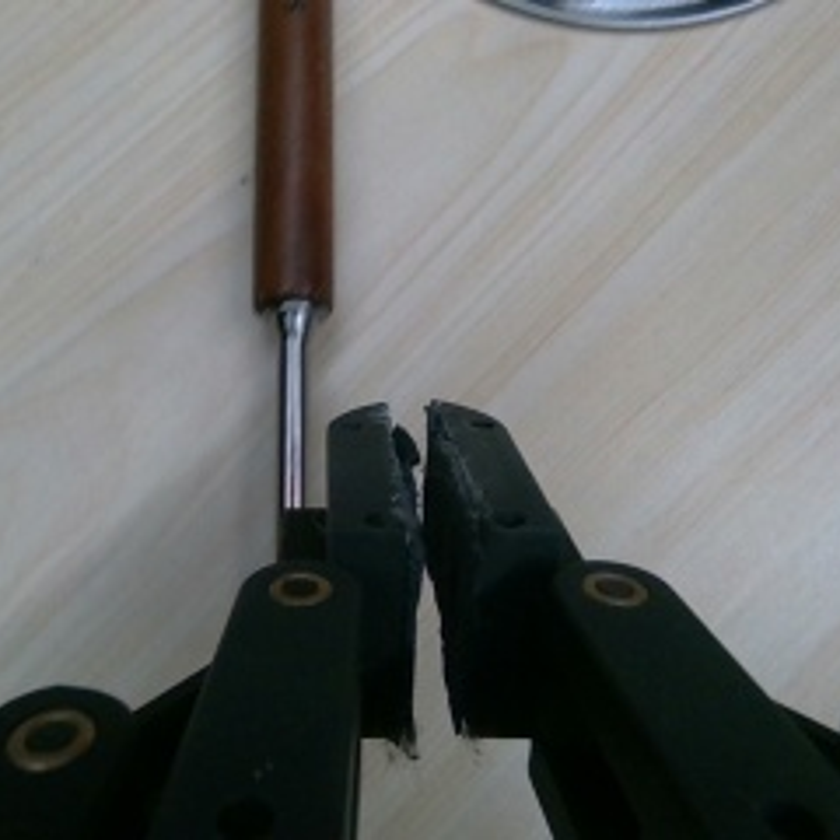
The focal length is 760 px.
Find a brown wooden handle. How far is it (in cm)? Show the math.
Pixel: (295, 110)
Edges: (257, 155), (330, 155)
Size in pixels = 330 - 257 = 73 px
Physical size ≈ 1.6 cm
Depth = focal length · physical size / size in pixels = 760 · 1.6 / 73 = 16.7 cm
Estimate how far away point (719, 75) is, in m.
0.178
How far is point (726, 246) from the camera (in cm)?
17.0
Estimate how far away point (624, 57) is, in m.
0.180
